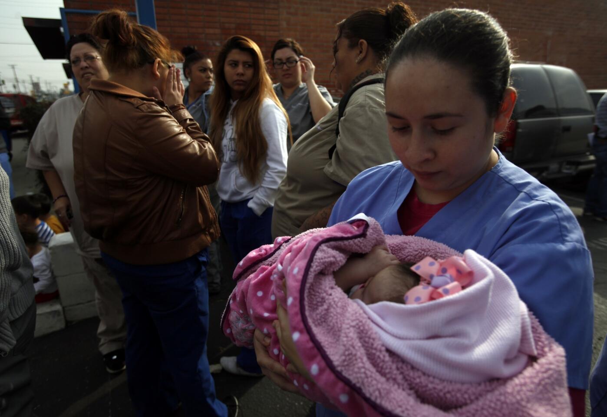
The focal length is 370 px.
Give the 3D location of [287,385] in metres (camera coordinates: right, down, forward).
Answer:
(-0.05, 0.56, 1.18)

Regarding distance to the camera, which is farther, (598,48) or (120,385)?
(598,48)

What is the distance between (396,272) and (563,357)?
411 mm

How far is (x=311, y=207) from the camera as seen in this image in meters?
2.04

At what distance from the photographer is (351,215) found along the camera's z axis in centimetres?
148

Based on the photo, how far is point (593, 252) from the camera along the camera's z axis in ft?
16.0

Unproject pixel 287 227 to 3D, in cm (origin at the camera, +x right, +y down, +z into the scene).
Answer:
(-9, 11, 217)

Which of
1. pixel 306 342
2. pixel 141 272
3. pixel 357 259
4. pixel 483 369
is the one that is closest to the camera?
pixel 483 369

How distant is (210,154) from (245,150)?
2.66ft

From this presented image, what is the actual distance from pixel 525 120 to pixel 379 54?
4760 mm

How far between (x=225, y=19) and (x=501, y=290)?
806 centimetres

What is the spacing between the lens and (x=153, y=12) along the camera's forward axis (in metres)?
4.18

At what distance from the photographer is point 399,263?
1.10 m

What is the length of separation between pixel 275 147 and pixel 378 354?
223 centimetres

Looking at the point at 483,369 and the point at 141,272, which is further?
the point at 141,272

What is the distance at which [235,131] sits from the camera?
113 inches

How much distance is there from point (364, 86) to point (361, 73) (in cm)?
25

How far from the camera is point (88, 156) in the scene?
1870 mm

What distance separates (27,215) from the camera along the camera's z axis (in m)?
3.74

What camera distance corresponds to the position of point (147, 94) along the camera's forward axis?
2100 mm

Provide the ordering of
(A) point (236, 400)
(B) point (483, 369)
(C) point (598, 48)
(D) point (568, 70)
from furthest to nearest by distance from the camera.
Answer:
(C) point (598, 48)
(D) point (568, 70)
(A) point (236, 400)
(B) point (483, 369)

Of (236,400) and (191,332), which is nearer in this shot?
(191,332)

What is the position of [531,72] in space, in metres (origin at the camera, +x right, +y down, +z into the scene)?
(3.67, -2.20, 6.02)
